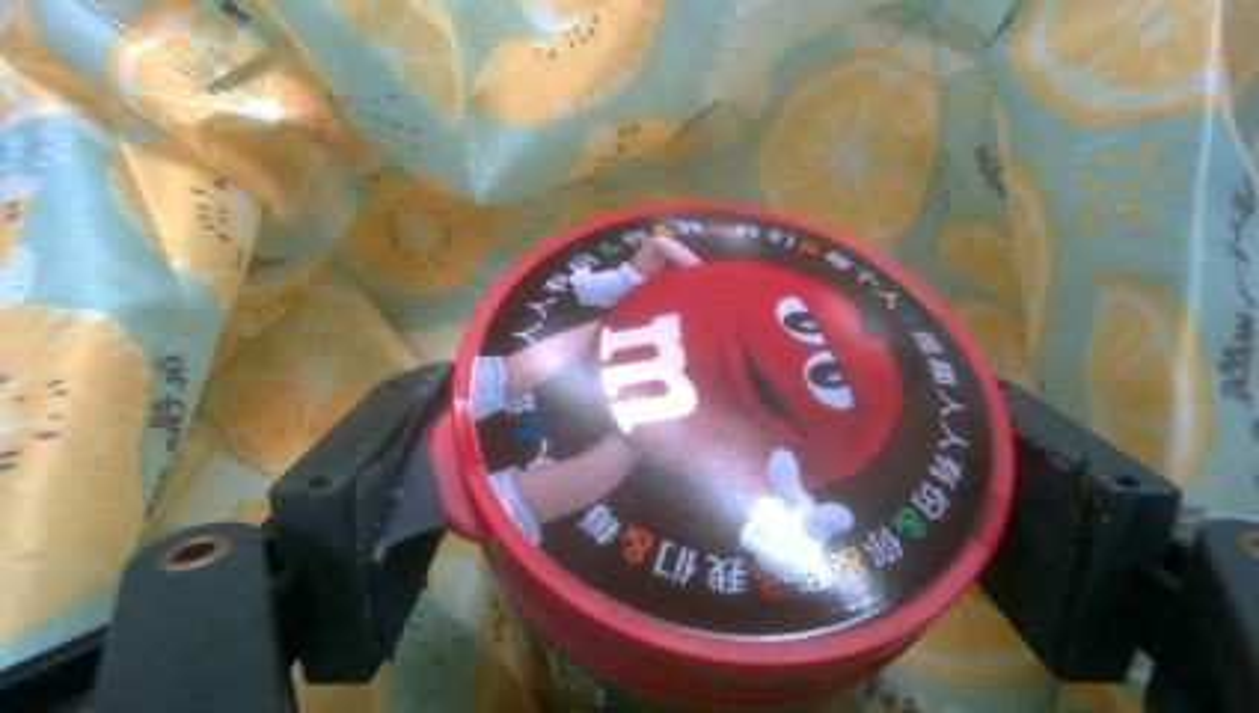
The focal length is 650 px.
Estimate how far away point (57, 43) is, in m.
0.109
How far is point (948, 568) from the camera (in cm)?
6.2
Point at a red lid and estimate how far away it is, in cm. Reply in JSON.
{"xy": [731, 429], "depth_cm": 7.0}
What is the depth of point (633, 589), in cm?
5.9
